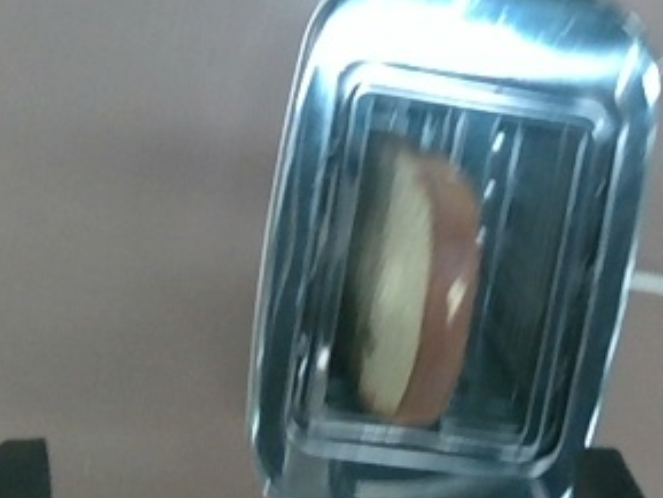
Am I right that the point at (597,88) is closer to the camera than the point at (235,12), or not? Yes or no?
Yes.
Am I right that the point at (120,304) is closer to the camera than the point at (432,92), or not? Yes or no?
No.
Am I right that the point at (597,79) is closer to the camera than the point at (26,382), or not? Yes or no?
Yes.
